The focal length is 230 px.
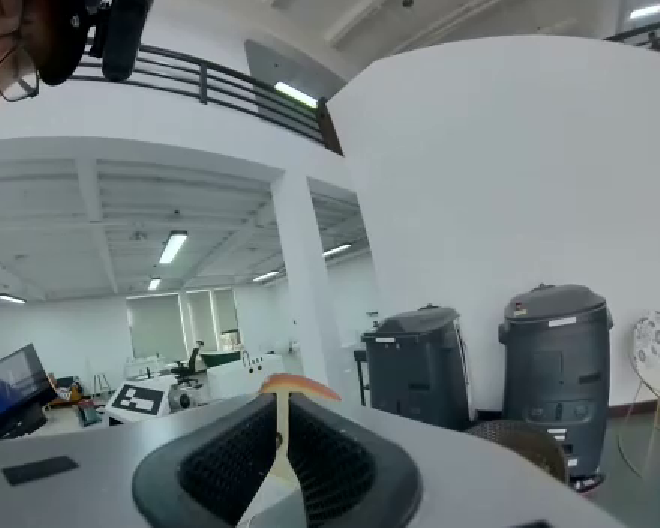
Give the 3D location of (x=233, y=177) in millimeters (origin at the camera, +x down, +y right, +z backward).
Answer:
(-842, -887, -1967)

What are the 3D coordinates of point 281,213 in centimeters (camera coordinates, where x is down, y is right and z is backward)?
(-41.1, -38.3, -178.9)

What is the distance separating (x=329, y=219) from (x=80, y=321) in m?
5.990

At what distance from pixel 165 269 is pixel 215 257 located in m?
1.296

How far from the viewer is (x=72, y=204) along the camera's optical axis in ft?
4.125

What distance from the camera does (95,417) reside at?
1.900m

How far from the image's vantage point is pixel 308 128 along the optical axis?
8.240ft

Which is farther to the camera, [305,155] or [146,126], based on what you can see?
[305,155]

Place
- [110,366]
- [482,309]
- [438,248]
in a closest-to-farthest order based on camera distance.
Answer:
[482,309], [438,248], [110,366]

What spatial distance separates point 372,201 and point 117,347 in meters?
6.071

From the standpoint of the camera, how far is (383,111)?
7.129ft

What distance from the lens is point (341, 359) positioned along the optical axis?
166.2 centimetres

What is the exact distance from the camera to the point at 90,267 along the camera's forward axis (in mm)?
2494

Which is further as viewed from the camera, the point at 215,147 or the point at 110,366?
the point at 110,366

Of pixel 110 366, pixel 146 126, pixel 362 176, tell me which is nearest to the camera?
pixel 146 126

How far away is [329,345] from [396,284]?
963mm

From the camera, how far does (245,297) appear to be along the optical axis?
527.4cm

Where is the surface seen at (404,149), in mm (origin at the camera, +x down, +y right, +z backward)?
(-1079, 728, -2079)

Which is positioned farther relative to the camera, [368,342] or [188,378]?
[188,378]

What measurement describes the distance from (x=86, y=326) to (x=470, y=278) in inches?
271.88

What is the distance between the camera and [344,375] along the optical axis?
1642 millimetres

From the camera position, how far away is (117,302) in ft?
12.824

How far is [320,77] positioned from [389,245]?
3.358 meters
